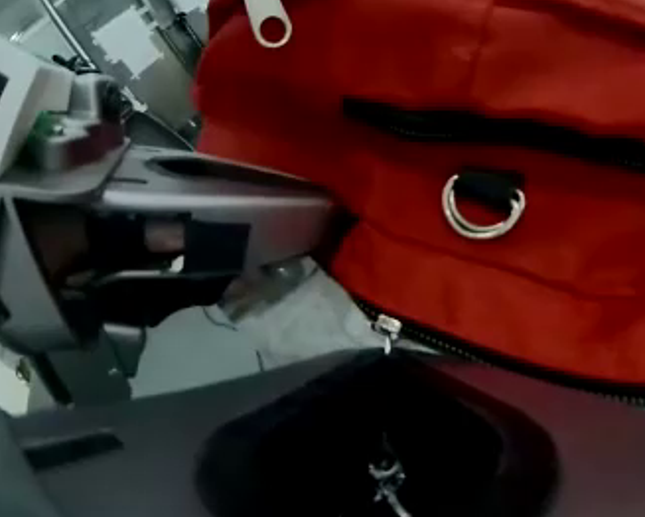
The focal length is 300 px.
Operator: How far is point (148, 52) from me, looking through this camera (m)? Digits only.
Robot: 2.25
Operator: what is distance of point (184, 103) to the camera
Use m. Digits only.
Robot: 2.65
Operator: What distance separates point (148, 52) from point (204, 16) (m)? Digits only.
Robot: 0.67
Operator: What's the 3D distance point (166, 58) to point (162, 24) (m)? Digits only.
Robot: 0.33
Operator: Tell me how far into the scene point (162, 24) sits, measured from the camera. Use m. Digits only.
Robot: 2.20
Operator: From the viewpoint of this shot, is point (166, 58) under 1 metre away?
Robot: Nope.
